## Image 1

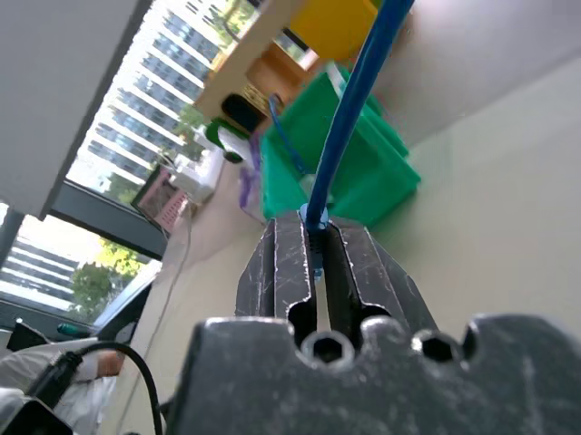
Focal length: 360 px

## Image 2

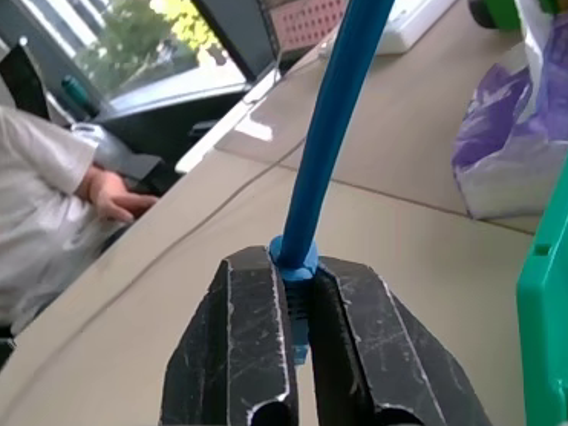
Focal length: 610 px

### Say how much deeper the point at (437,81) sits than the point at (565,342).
Roughly 34.1 cm

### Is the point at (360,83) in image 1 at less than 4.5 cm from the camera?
No

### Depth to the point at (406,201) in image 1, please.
Roughly 25.8 cm

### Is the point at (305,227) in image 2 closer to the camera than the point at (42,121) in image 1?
Yes

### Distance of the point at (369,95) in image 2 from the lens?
Roughly 62.9 cm

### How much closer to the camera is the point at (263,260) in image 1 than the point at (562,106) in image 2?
26.7 cm

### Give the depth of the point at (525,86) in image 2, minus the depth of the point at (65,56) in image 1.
-32.7 cm

